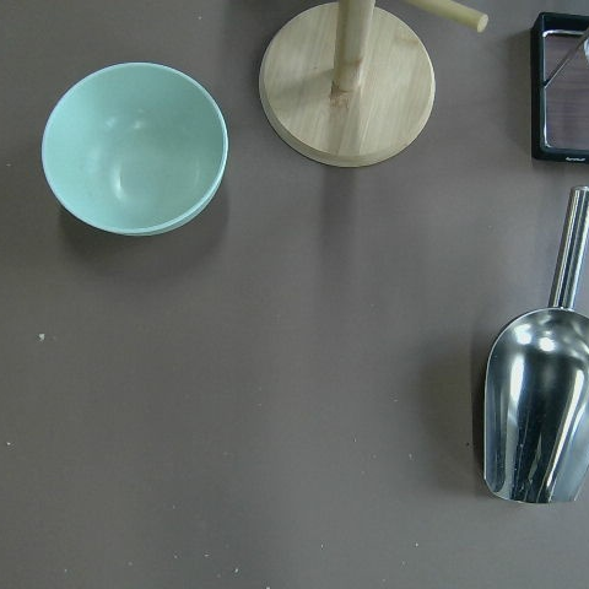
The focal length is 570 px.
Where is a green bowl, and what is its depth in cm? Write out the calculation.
Position in the image: (136, 135)
Endpoints: (43, 135), (225, 161)
Span in pixels = √((225 − 43)² + (161 − 135)²) = 184 px
True span ≈ 13.4 cm
Distance from the camera = focal length × true span / span in pixels = 570 × 13.4 / 184 = 41.5 cm
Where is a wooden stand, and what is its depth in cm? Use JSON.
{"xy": [346, 70], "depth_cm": 44.8}
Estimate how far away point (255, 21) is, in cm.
50.1
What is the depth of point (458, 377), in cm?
44.7
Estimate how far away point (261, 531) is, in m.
0.420
